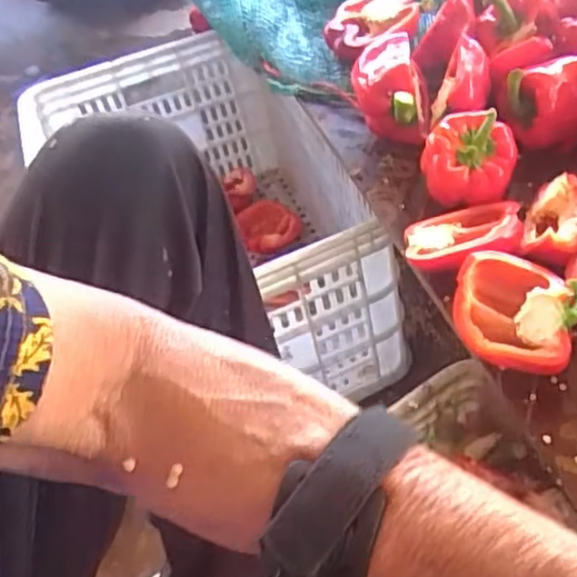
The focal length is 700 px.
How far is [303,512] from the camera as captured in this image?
24.2 centimetres

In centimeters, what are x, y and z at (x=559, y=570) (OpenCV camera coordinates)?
(8.2, 8.3, 21.6)

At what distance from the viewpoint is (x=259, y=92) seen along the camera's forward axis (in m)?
1.139

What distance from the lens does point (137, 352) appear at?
0.925ft

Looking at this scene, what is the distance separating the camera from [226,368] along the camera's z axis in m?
0.280

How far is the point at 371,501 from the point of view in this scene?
0.787 ft

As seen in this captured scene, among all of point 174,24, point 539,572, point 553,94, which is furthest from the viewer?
point 174,24

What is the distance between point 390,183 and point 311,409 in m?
0.417

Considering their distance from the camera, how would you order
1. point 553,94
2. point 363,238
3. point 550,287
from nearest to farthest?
point 550,287
point 553,94
point 363,238

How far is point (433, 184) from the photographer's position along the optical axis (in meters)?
0.593

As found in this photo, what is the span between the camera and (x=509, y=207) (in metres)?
0.566

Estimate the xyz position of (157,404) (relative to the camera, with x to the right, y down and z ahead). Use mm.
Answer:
(-46, 40, 276)

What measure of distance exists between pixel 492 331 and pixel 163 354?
0.976ft

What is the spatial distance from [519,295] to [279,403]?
0.300 m

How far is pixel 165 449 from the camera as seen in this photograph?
0.273 m

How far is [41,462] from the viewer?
287 millimetres

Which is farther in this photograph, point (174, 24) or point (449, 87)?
point (174, 24)

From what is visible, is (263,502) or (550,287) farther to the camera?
(550,287)

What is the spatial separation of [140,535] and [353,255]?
40.9cm

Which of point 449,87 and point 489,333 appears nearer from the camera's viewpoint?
point 489,333

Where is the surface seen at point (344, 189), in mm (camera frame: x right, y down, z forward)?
(76, -133, 926)

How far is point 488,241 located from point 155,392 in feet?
1.085
